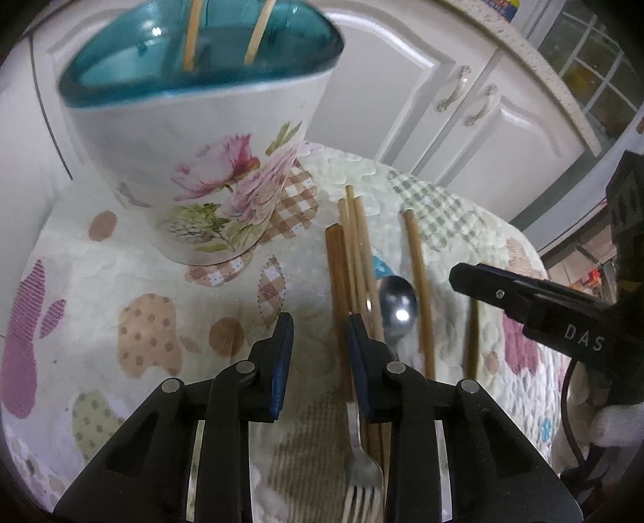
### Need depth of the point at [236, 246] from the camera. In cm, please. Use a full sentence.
The distance between the lens and the point at [236, 246] is 13.3 centimetres.

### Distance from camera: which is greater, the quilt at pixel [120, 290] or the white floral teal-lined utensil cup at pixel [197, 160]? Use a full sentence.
In terms of distance to the camera, between the quilt at pixel [120, 290] and the white floral teal-lined utensil cup at pixel [197, 160] the larger belongs to the quilt.

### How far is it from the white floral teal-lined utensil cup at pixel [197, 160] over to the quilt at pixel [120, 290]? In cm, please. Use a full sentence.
The distance of the white floral teal-lined utensil cup at pixel [197, 160] from the quilt at pixel [120, 290] is about 10.8 centimetres.

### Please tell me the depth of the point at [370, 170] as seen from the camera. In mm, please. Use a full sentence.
The point at [370, 170] appears at a camera distance of 219 millimetres.

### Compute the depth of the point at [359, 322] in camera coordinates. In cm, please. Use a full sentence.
The point at [359, 322] has a depth from the camera of 11.0 centimetres.

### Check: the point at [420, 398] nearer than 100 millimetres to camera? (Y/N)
Y.

